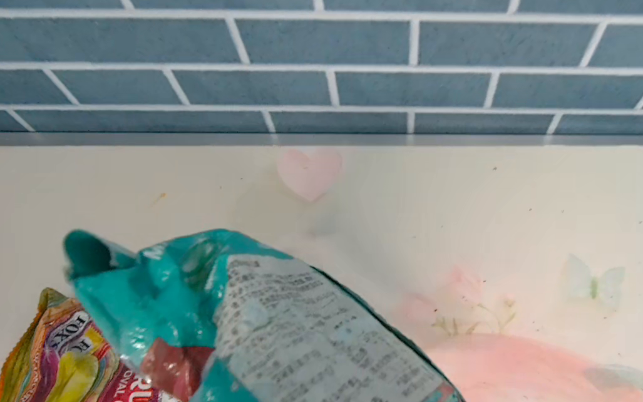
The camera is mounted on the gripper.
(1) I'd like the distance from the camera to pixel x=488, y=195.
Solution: 12.2 in
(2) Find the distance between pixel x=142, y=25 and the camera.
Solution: 12.8 in
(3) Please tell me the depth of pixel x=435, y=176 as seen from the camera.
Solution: 12.8 in
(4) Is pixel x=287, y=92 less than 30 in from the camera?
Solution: Yes
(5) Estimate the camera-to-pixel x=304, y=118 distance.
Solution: 14.8 in
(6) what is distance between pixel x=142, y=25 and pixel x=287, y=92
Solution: 3.9 in
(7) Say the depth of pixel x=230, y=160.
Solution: 14.4 in
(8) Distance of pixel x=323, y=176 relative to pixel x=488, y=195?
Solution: 5.1 in
